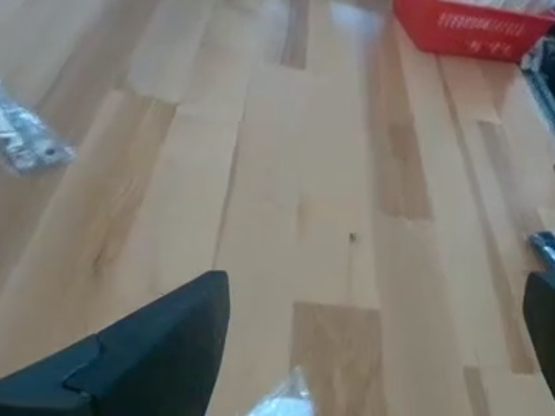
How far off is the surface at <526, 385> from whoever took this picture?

24.7 cm

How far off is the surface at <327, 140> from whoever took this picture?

35.8 cm

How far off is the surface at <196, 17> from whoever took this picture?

44.3 cm

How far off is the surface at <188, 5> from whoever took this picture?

45.5 cm

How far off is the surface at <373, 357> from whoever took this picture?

24.5 cm

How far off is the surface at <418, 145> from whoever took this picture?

37.5 cm

